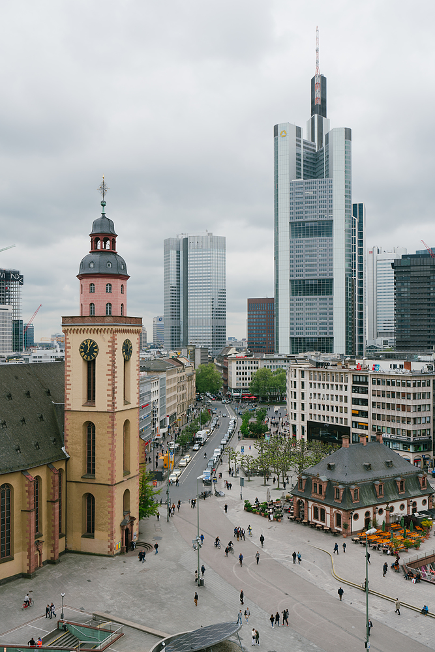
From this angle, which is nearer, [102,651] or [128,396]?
[102,651]

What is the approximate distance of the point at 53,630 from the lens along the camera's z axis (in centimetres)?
3997

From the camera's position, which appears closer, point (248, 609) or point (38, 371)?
point (248, 609)

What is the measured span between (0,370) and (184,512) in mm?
34232

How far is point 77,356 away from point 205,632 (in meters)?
30.0

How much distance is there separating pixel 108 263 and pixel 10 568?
1218 inches

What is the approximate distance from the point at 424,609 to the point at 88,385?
37473mm

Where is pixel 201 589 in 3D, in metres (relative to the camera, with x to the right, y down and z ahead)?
(-1.40, 23.60, 47.78)

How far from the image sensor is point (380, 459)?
74.5m

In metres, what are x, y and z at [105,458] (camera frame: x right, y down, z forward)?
(-11.52, 13.63, 54.88)

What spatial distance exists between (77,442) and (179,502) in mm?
26037

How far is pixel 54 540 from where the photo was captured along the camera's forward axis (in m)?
52.7

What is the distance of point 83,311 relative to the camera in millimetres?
57344

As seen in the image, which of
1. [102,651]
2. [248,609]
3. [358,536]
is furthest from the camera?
[358,536]

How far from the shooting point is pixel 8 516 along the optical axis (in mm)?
48750

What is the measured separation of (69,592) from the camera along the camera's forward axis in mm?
46125

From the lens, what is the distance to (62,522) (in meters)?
55.1

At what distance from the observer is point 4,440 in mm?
50500

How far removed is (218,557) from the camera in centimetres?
5716

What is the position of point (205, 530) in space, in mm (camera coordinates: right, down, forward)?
(-1477, 25716, 67188)

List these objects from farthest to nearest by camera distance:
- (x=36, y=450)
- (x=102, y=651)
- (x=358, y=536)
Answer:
1. (x=358, y=536)
2. (x=36, y=450)
3. (x=102, y=651)

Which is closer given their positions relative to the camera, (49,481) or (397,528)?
(49,481)

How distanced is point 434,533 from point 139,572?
38201 millimetres
